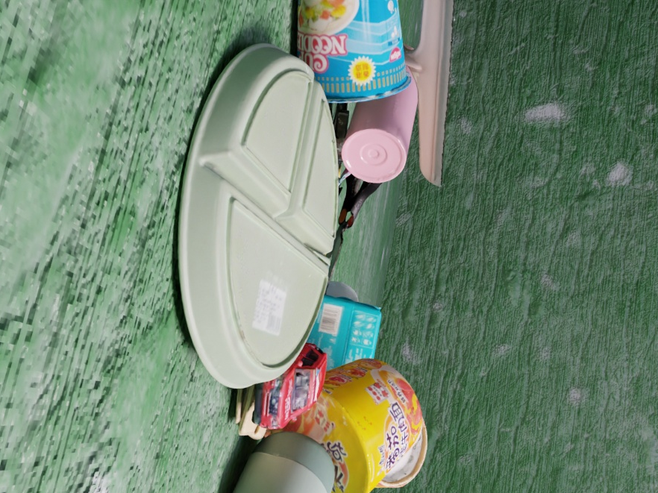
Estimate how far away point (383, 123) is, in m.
0.717
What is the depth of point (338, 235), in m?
0.886
